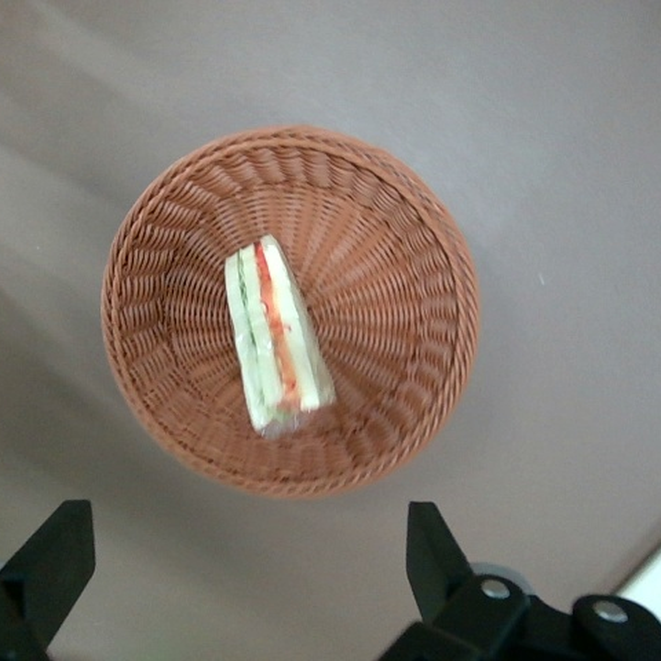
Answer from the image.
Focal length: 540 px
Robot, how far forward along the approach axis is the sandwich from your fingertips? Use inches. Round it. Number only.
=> 9
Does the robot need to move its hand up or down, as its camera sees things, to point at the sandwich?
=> up
